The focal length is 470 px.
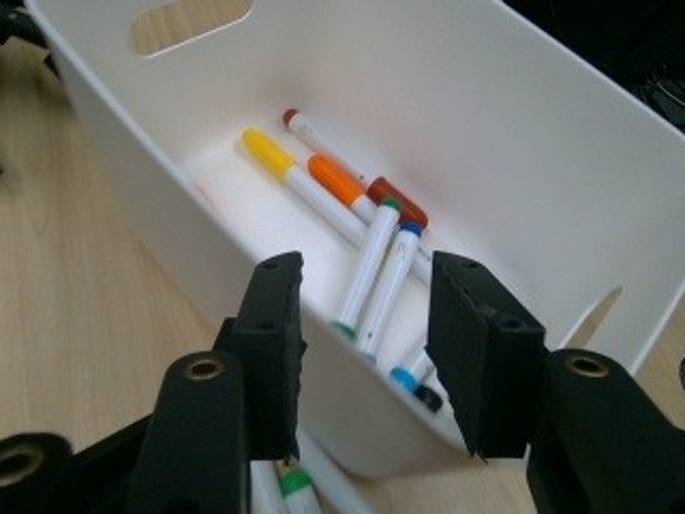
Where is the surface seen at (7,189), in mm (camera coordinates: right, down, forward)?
(-214, -43, 287)

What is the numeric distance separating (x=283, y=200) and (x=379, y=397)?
21.2cm

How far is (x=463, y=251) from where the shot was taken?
32.3 centimetres

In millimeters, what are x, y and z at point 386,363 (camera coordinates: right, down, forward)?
(26, 64, 282)

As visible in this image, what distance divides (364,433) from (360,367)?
5.5cm

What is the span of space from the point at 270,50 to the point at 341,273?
15.5 centimetres

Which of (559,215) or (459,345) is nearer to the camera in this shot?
(459,345)

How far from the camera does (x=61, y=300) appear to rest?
0.261 meters

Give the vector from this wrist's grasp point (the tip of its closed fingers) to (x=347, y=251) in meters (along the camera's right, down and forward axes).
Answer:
(-0.001, -0.012, 0.201)

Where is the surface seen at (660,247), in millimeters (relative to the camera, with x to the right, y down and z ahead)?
(139, -4, 208)

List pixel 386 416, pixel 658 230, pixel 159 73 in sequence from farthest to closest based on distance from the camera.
pixel 159 73, pixel 658 230, pixel 386 416

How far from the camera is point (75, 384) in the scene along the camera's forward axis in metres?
0.241

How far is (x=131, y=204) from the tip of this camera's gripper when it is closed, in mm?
163

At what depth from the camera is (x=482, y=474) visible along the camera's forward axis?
0.264m

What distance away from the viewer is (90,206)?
0.965 ft

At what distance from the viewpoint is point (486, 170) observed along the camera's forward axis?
11.27 inches

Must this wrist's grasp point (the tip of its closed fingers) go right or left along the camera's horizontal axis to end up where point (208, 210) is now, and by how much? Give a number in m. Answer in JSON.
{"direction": "left", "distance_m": 0.045}

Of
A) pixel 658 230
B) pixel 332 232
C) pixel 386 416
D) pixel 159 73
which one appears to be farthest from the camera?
pixel 332 232

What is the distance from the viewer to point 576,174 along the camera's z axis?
248mm

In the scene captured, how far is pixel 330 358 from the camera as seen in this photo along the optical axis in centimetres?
14.1

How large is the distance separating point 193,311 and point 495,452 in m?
0.226

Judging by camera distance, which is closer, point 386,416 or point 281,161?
point 386,416

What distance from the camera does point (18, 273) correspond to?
0.864 feet

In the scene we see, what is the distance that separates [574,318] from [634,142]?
0.087 metres

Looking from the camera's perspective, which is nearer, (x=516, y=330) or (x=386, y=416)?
(x=516, y=330)

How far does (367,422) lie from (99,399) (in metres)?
0.160

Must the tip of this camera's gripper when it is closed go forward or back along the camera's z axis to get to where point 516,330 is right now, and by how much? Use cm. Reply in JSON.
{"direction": "back", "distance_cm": 4.1}
